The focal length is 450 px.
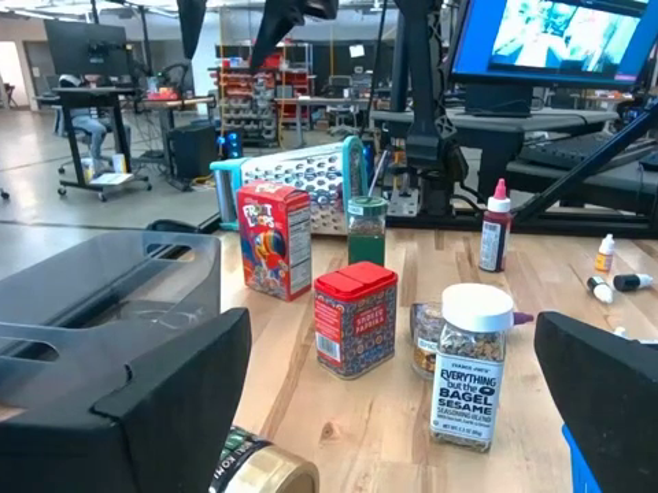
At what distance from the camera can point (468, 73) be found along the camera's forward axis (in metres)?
1.001

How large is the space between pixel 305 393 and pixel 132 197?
306.1 cm

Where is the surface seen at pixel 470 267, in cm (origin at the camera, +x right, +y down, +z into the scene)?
(20.5, 3.1, 62.9)

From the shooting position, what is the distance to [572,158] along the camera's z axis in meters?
0.904

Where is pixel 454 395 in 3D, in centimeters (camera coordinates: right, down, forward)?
(9.1, 10.7, 31.4)

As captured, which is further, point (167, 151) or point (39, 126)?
point (39, 126)

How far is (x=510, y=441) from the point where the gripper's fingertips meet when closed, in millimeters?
289

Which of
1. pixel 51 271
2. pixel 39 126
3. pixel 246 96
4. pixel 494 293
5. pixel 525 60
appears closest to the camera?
pixel 494 293

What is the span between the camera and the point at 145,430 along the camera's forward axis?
65 millimetres

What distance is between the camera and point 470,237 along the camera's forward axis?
0.722 m

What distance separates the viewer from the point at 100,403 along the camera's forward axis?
0.064 metres

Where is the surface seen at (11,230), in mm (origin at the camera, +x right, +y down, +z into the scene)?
(-1799, -89, 2612)

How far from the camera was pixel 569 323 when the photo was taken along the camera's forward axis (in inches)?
3.65

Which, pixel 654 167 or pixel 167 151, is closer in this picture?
pixel 654 167

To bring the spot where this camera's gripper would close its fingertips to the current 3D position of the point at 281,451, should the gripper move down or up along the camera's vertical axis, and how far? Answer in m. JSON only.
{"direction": "down", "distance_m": 0.091}

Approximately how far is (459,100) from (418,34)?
566 millimetres

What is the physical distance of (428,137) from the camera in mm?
696

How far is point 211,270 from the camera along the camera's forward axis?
42.9cm

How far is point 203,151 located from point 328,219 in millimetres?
3279

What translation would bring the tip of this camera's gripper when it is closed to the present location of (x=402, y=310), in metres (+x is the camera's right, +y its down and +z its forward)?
(0.071, 0.056, 0.416)

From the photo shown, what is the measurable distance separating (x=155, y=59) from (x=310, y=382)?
4304mm

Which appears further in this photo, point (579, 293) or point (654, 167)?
point (654, 167)

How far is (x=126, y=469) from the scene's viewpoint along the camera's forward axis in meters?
0.062

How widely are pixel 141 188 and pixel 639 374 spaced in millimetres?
3557

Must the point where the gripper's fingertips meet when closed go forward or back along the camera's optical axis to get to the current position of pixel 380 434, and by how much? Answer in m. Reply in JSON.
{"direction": "forward", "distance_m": 0.238}

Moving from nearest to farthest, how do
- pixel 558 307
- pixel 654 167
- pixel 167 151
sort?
pixel 558 307, pixel 654 167, pixel 167 151

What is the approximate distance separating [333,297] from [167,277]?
0.258 meters
